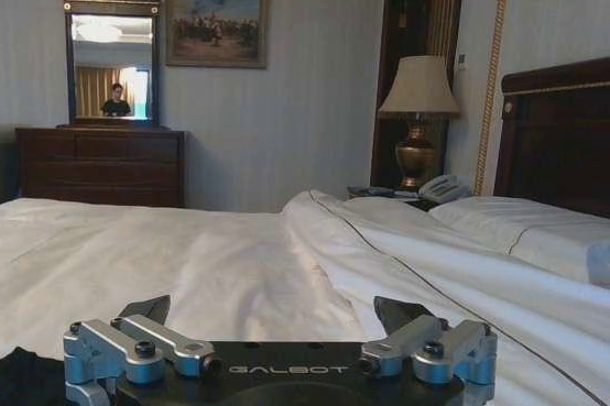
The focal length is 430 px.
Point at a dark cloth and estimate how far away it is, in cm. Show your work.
Pixel: (119, 108)
Edge pixels: (101, 107), (130, 107)
Size in the image = 130 - 101 = 29 px
Actual size ~ 22.6 cm
Distance = focal length * actual size / size in the image = 430 * 22.6 / 29 = 335.1 cm
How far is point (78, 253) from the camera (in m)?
1.036
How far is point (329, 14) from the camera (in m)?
3.443
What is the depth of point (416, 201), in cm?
206.7
